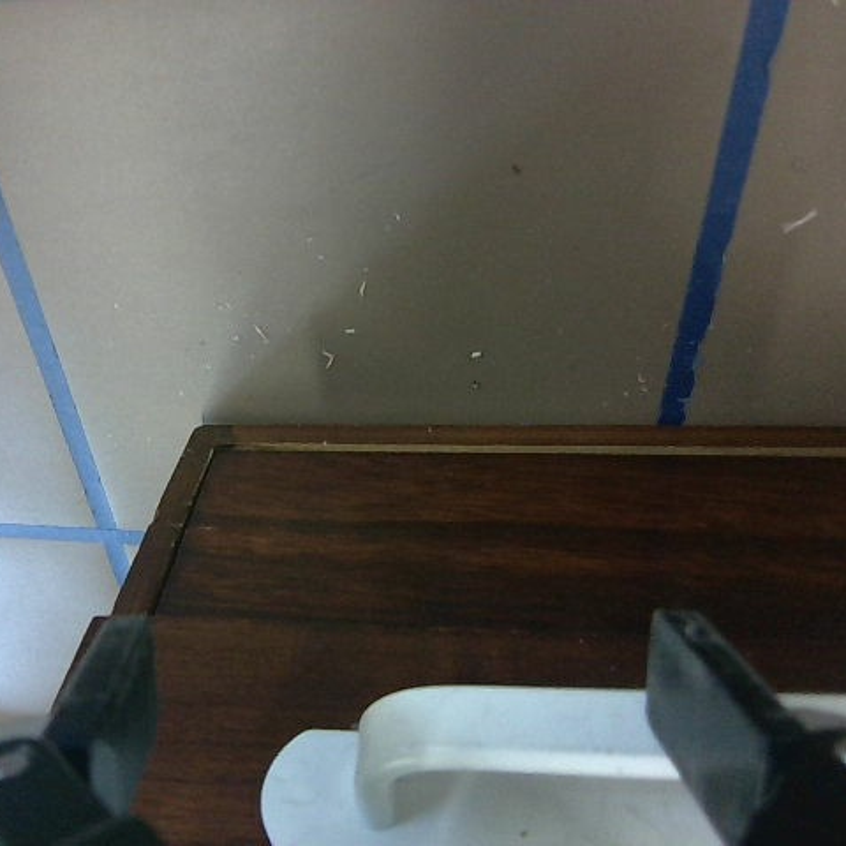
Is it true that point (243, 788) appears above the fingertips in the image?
no
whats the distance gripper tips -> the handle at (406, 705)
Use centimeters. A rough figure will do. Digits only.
3
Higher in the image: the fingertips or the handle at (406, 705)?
the fingertips
